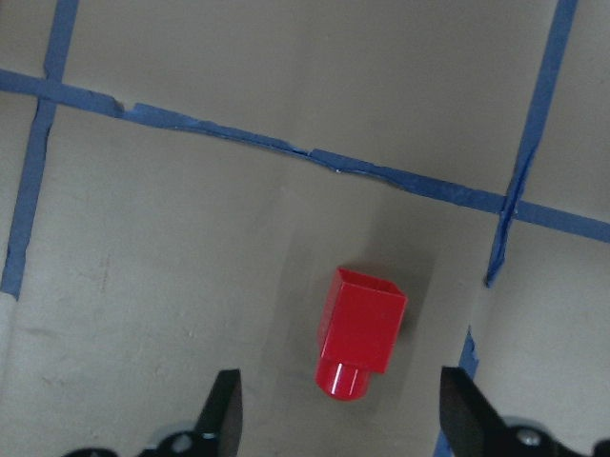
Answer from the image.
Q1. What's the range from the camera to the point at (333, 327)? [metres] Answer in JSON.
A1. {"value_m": 0.198}

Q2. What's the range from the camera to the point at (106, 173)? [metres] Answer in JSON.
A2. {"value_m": 0.219}

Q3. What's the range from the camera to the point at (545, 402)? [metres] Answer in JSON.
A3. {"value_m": 0.238}

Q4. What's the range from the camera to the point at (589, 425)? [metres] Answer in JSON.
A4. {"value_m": 0.240}

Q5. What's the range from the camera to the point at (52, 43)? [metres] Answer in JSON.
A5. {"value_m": 0.211}

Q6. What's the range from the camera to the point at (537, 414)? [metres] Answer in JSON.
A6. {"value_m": 0.239}

